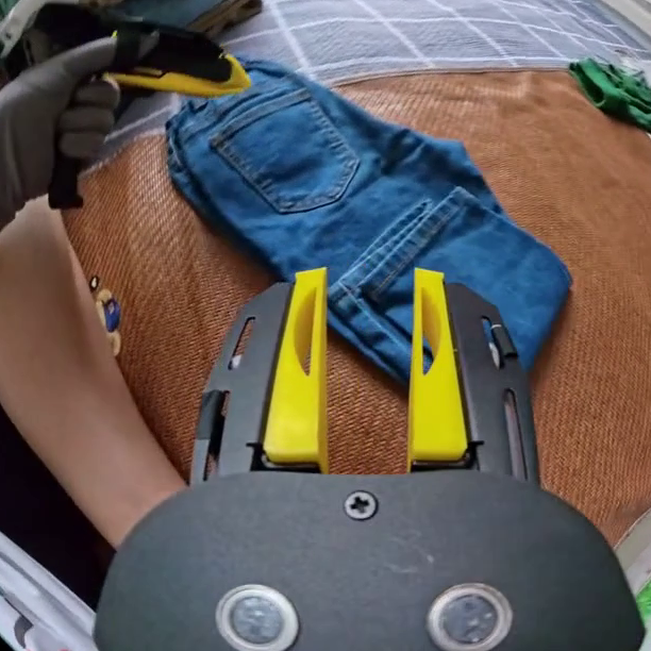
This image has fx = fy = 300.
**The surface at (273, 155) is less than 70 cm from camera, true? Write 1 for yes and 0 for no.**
1

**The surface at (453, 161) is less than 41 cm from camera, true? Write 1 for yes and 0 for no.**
1

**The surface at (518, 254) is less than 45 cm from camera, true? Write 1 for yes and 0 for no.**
1

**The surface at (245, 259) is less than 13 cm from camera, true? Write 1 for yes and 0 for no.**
0

